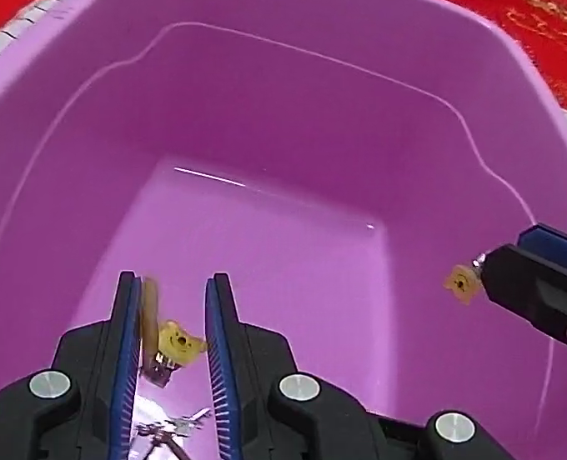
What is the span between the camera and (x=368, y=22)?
326 mm

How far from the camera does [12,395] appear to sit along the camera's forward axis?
72 mm

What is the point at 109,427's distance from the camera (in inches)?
2.94

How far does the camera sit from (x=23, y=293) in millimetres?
196

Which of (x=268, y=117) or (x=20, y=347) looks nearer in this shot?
(x=20, y=347)

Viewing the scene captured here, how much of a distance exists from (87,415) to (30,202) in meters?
0.135

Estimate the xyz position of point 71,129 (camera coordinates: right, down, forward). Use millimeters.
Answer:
(-93, -44, 209)

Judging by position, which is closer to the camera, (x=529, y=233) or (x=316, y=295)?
(x=529, y=233)

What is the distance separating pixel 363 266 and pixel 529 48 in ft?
2.676

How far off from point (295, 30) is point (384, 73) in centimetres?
7.1

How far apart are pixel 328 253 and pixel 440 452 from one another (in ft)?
1.049

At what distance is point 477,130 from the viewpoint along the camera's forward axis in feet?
1.050

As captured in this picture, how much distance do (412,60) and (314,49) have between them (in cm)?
7.0

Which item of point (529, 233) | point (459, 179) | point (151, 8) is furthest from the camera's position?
point (459, 179)

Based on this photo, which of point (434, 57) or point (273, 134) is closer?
point (434, 57)

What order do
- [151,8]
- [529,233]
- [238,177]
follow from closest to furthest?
[529,233]
[151,8]
[238,177]

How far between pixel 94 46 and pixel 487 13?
3.439ft

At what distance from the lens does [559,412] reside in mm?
179

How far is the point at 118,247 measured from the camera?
0.332m

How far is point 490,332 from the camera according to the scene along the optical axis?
0.825 feet

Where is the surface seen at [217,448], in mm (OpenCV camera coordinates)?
(-32, 124, 270)

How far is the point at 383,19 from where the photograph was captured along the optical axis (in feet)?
1.062

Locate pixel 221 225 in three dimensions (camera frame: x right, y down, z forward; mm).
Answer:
(-46, -3, 377)
